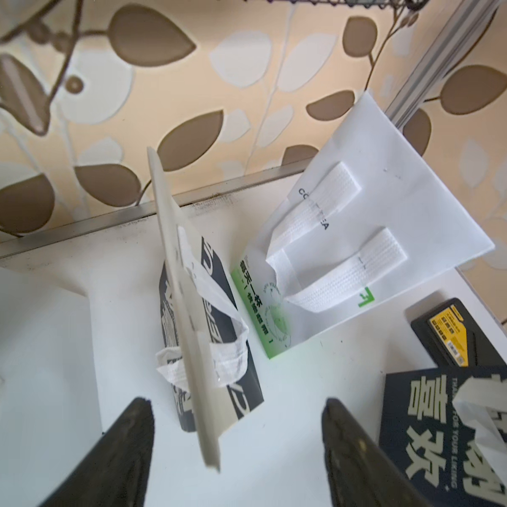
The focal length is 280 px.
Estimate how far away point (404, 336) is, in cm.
41.7
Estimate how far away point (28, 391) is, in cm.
22.5
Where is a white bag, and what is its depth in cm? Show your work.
Location: (372, 227)
Edges: (312, 160), (381, 302)
Size in pixels = sqrt((381 - 312)**2 + (302 - 160)**2) = 158 px
True size ~ 12.1 cm
Distance from the camera = focal length * true size / size in pixels = 280 * 12.1 / 158 = 21.4 cm
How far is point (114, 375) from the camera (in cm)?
32.7
